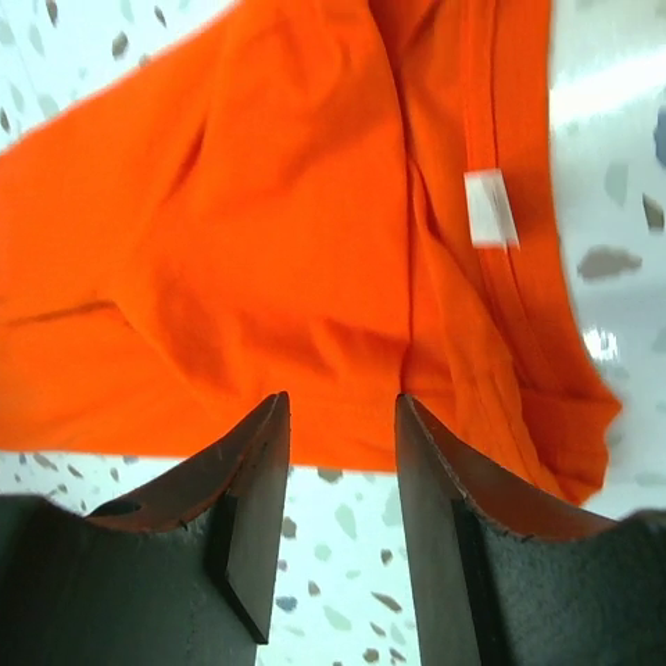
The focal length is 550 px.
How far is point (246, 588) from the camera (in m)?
0.086
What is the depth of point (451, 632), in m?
0.071
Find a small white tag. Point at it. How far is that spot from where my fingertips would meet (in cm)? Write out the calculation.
Where the fingertips would meet: at (340, 407), depth ≈ 14.9 cm
Small white tag: at (493, 228), depth ≈ 20.0 cm
Ahead = object depth - fingertip depth = 20.0 - 14.9 = 5.1 cm
Right of the fingertips ≈ 5.6 cm
Down from the fingertips ≈ -5.9 cm
Straight-line distance = √(ahead² + right² + down²) = √(5.1² + 5.6² + (-5.9)²) = 9.6 cm
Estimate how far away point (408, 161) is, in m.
0.214
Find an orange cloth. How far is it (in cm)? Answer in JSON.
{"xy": [233, 229], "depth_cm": 26.1}
